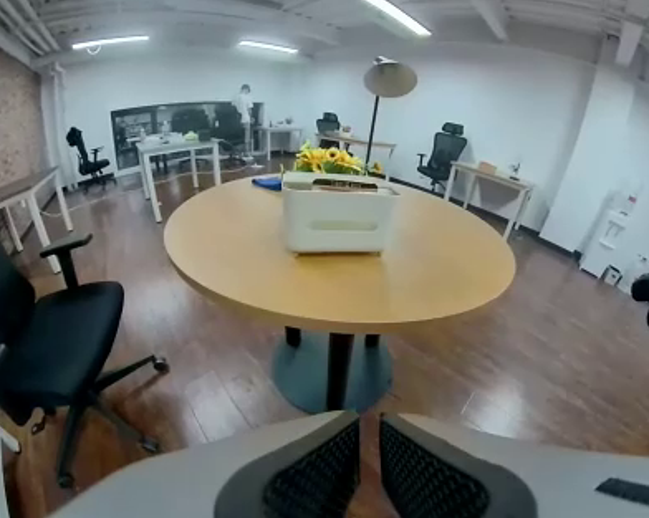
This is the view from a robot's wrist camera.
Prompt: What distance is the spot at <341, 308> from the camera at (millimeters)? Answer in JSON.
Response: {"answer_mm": 344}

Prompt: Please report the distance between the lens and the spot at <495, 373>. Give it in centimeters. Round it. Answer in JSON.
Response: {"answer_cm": 102}

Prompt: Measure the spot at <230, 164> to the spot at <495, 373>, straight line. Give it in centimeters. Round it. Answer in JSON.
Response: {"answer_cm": 552}

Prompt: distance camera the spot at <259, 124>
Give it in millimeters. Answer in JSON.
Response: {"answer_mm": 5616}

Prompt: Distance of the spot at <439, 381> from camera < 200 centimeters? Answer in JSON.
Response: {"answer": true}

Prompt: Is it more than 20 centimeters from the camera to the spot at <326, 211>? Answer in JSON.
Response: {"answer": true}

